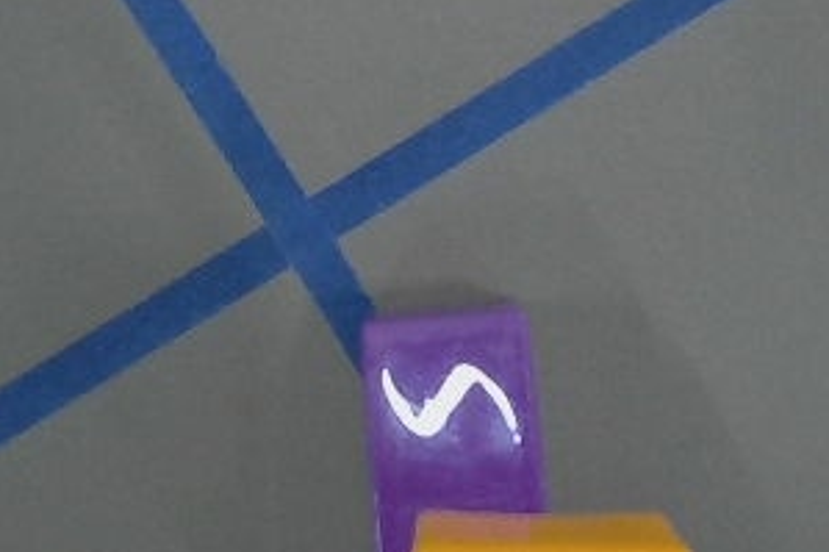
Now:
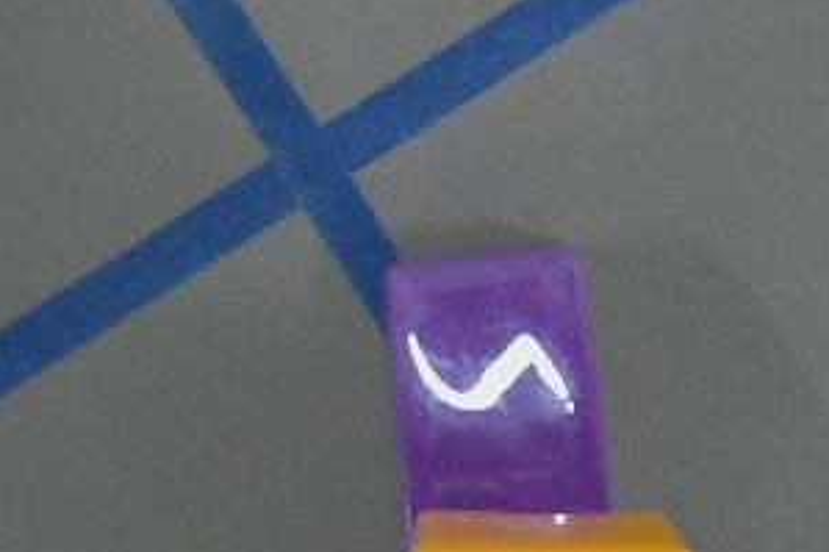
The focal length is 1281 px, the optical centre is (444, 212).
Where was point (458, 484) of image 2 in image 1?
[421, 507]
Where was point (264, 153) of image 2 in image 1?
[260, 221]
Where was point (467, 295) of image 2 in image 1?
[430, 346]
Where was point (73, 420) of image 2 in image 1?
[93, 446]
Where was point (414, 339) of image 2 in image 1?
[386, 383]
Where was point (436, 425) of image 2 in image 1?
[403, 458]
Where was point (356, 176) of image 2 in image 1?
[339, 241]
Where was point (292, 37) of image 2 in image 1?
[286, 121]
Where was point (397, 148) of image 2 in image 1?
[375, 217]
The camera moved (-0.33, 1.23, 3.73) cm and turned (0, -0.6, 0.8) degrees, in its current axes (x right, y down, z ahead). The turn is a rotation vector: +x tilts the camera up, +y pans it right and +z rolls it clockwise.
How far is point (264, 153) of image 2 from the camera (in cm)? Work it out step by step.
Match in image 1: (260, 221)
Lens distortion: small
Corrected for the turn = (260, 221) rotated by (0, 0.6, -0.8) degrees = (274, 223)
Disparity in y = 223 - 153 = 70 px
Pixels from centre = 223 - 212 = 11 px
Depth = (focal length * move down - pixels from centre * move ahead) / disparity = (1281 * 1.23 - 11 * 3.73) / 70 = (1575.63 - 41.03) / 70 = 1534.6 / 70 = 21.9 cm
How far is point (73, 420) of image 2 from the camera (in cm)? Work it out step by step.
Match in image 1: (93, 446)
Lens distortion: small
Corrected for the turn = (93, 446) rotated by (0, 0.6, -0.8) degrees = (111, 450)
Disparity in x = 111 - 73 = 38 px
Pixels from centre = 111 - 444 = -333 px
Depth = (focal length * move right - pixels from centre * move ahead) / disparity = (1281 * (-0.33) - (-333) * 3.73) / 38 = (-422.73 - (-1242.09)) / 38 = 819.36 / 38 = 21.6 cm
